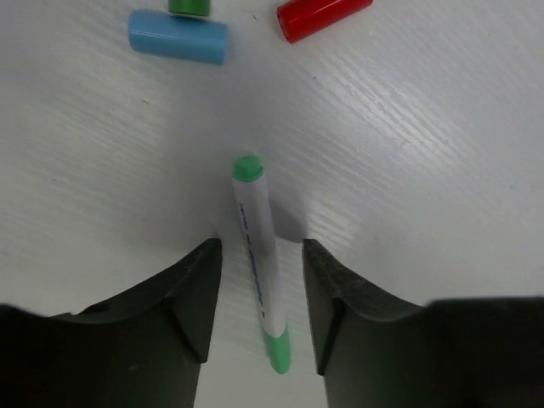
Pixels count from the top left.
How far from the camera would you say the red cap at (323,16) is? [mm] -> The depth is 106 mm.
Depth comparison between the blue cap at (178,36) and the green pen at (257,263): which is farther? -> It would be the green pen.
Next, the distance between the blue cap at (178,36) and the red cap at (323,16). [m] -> About 0.047 m.
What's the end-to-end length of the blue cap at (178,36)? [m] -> About 0.030 m, I think.
